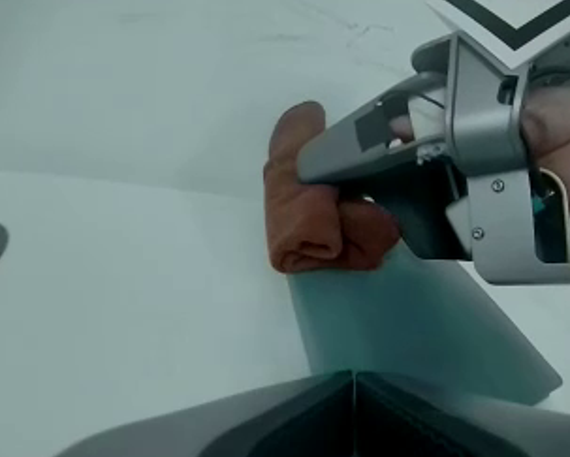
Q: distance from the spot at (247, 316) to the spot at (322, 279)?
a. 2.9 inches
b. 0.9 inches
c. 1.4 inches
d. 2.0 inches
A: d
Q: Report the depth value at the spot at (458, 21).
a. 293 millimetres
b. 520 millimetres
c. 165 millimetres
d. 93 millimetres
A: d
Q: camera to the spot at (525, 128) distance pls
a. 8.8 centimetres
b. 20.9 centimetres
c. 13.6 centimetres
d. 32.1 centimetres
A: a
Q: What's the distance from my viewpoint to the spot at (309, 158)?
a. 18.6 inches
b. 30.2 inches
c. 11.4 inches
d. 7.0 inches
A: d
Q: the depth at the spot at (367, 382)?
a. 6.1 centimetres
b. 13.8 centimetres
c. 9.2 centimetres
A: c
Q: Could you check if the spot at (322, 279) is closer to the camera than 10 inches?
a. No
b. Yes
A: b
